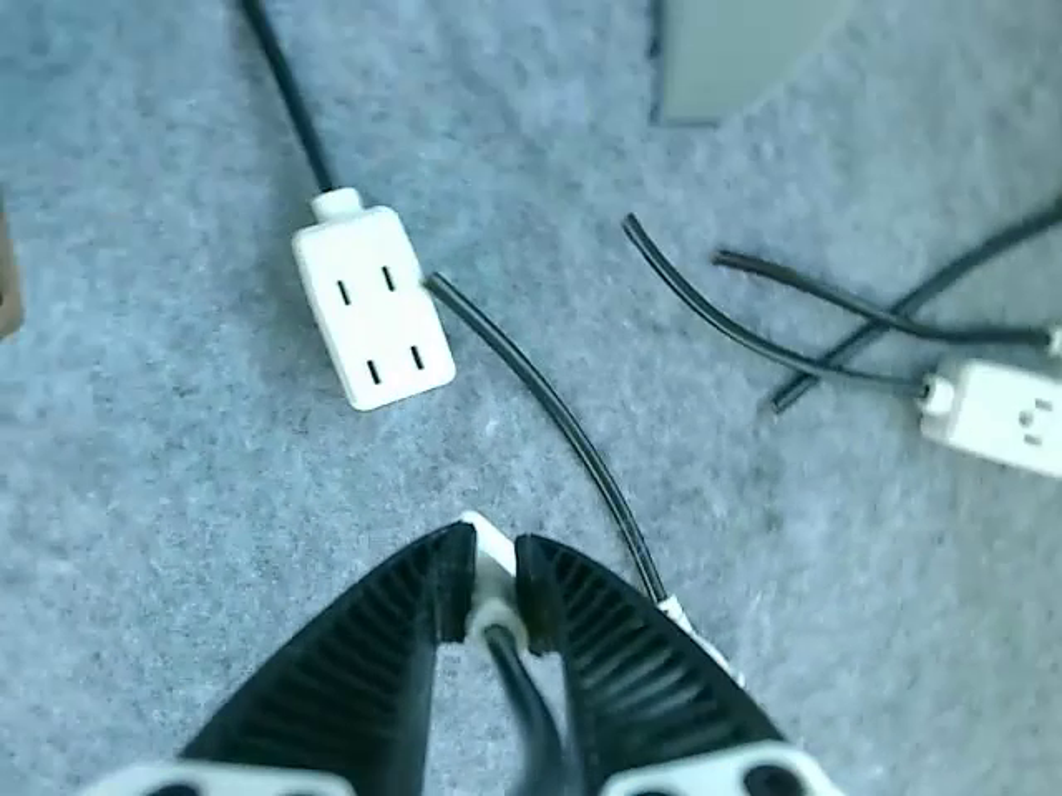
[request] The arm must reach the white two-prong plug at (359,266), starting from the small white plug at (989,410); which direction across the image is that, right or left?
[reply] Left.
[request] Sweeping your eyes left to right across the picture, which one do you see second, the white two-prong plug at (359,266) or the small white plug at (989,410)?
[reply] The small white plug.
